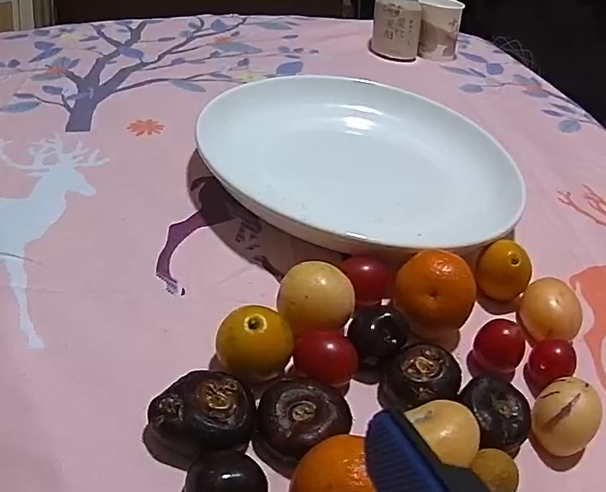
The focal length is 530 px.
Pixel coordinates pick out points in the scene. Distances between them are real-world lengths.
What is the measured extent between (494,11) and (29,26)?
136.8cm

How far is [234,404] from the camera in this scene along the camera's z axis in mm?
218

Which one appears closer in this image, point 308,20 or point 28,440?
point 28,440

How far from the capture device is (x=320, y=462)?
0.600 feet

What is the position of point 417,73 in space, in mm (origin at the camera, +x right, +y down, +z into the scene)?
(159, -219, 653)

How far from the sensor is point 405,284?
0.282 meters

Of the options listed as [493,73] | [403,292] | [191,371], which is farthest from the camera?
[493,73]

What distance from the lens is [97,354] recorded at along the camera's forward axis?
0.810 ft

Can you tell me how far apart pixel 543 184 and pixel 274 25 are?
0.467 metres

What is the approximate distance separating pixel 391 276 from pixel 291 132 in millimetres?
194

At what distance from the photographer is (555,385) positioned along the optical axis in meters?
0.244

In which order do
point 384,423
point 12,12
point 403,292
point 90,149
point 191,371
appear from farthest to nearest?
1. point 12,12
2. point 90,149
3. point 403,292
4. point 191,371
5. point 384,423

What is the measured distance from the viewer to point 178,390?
21.7 centimetres

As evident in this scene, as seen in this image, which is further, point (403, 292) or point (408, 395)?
point (403, 292)

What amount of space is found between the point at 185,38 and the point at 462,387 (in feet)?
1.933

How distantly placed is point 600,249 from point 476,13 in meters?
1.279

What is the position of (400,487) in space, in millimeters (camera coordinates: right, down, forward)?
(22, 47, 98)

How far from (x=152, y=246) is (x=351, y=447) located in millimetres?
194

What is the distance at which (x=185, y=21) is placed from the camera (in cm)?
72.7

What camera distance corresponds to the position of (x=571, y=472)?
0.755 ft

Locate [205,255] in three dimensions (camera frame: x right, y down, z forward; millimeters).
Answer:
(-60, 6, 323)

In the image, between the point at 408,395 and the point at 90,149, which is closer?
the point at 408,395

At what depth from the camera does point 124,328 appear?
266 mm
